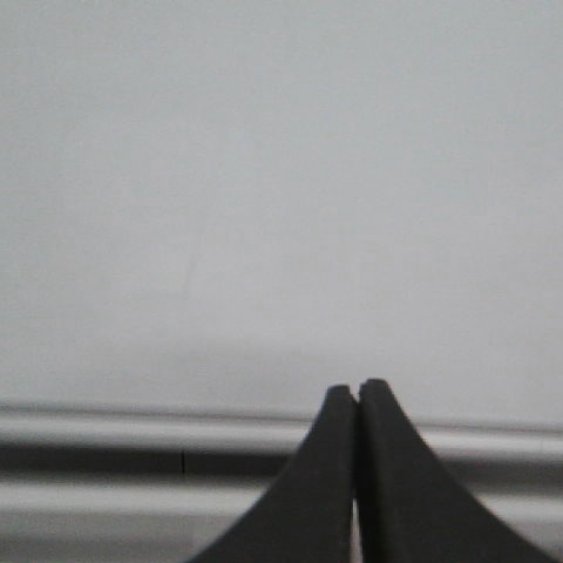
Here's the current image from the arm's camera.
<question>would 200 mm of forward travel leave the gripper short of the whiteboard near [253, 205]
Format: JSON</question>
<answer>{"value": false}</answer>
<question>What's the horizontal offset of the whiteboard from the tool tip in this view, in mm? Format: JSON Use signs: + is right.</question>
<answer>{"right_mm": -41}</answer>
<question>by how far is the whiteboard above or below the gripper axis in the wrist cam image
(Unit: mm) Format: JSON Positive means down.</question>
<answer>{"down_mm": -15}</answer>
